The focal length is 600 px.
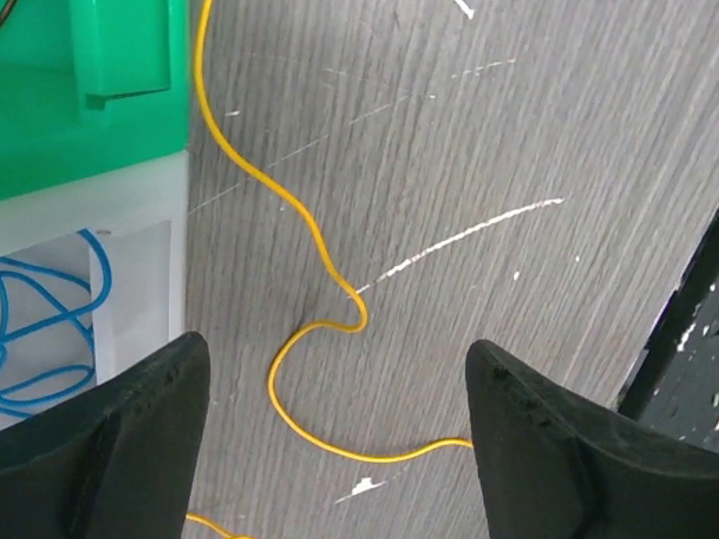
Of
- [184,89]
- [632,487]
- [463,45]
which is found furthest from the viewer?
[463,45]

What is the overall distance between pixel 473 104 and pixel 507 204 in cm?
3.7

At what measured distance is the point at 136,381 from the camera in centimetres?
10.6

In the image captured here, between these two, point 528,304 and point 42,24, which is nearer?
point 42,24

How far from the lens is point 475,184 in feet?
0.647

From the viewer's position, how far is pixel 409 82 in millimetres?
177

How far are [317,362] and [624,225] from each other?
0.396 ft

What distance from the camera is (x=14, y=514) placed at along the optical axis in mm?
60

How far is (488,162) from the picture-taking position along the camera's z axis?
7.64 inches

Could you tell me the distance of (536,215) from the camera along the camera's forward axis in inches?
8.13

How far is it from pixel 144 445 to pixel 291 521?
0.181 metres

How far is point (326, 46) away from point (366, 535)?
0.214 metres

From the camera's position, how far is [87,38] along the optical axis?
0.116 m

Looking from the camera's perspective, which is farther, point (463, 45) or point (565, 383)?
point (565, 383)

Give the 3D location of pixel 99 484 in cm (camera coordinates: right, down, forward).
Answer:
(-3.6, 3.0, 8.1)

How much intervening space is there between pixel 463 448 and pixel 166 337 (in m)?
0.147

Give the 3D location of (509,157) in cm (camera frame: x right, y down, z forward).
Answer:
(4.8, -3.6, 19.4)

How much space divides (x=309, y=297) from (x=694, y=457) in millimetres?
147

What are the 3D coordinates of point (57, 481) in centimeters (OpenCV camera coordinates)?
(-3.6, 2.5, 6.9)

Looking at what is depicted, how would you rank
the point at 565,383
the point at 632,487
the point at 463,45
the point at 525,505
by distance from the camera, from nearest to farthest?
the point at 632,487 < the point at 525,505 < the point at 463,45 < the point at 565,383

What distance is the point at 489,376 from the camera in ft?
0.398

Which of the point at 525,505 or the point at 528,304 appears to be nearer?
the point at 525,505

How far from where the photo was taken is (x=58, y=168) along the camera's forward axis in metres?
0.114
